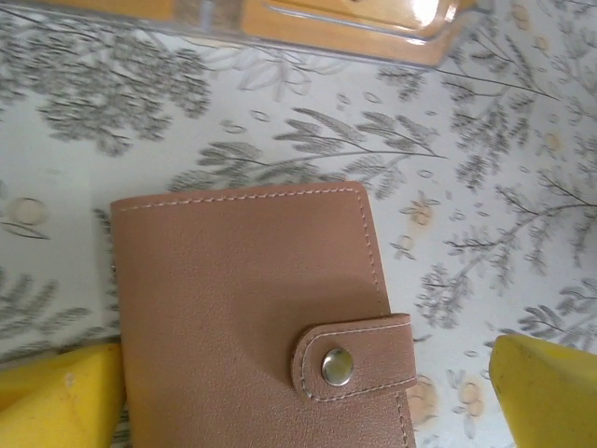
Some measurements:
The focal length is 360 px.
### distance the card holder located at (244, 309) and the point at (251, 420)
~28 millimeters

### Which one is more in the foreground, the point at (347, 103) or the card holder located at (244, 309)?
I'd say the card holder located at (244, 309).

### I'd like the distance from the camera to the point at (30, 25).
Depth: 100 millimeters.

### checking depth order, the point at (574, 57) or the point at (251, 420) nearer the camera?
The point at (251, 420) is closest.

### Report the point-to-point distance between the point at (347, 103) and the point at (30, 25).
approx 100 millimeters

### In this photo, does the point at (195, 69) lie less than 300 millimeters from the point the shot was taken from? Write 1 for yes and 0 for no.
1

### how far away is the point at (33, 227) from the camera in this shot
94 millimeters or so.

